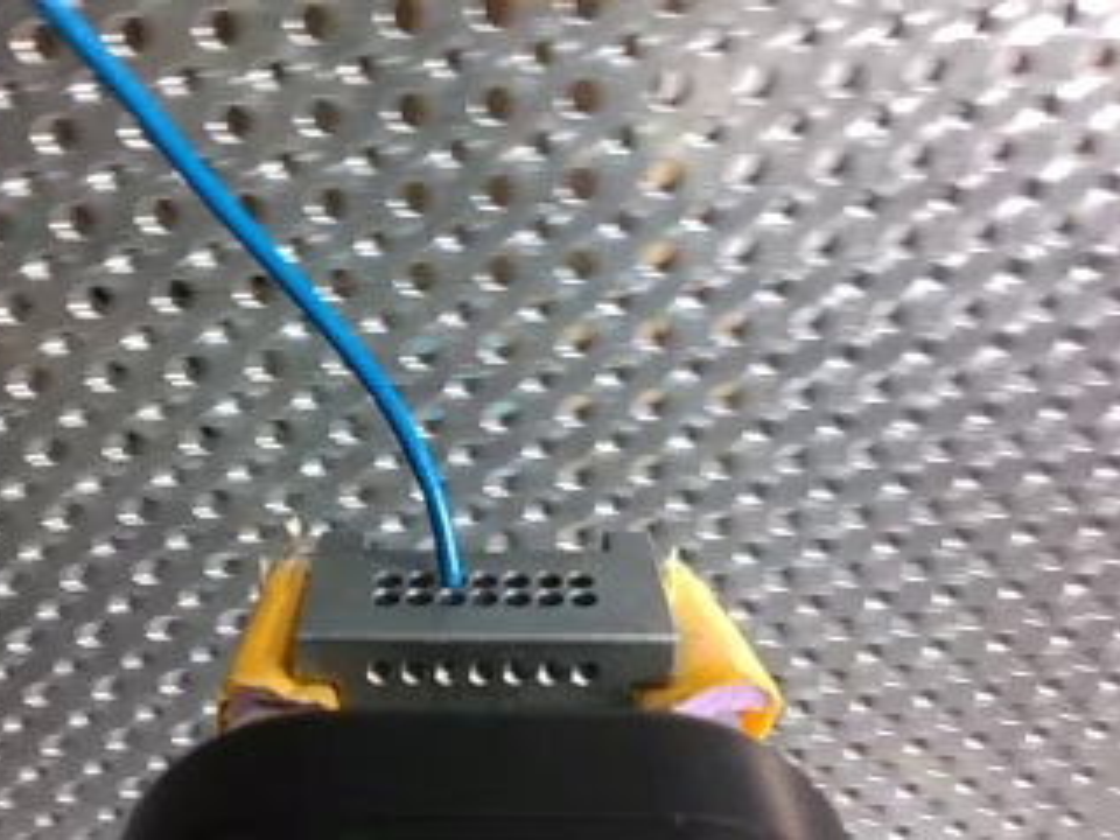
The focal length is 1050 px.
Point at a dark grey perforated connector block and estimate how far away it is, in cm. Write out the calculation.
Position in the image: (484, 607)
Edges: (295, 621), (670, 621)
Span in pixels = 670 - 295 = 375 px
Real span ~ 4.1 cm
Distance from the camera = focal length * real span / span in pixels = 1050 * 4.1 / 375 = 11.5 cm
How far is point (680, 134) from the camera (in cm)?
24.9
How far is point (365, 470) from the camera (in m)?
0.288
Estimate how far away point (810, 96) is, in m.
0.246
